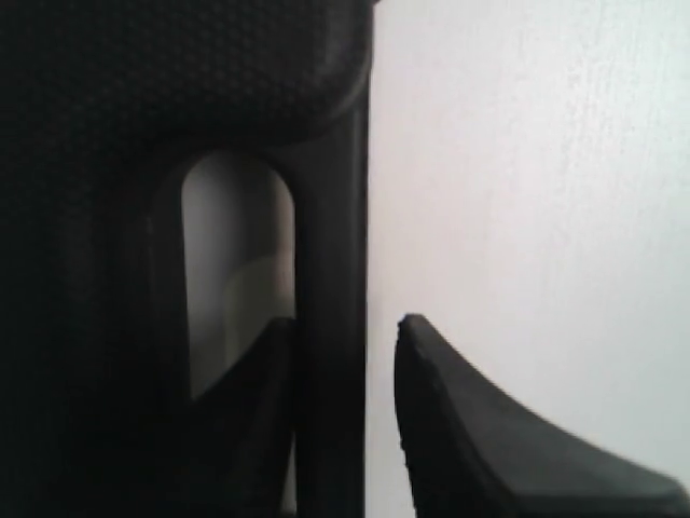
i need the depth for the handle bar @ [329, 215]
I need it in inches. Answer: ~4 in
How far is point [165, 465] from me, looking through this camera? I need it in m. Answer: ~0.06 m
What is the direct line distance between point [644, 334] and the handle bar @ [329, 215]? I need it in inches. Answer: ~4 in
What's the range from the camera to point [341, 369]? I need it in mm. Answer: ~102 mm
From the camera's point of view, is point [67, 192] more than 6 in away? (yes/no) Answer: no
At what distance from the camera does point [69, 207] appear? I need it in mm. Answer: ~80 mm
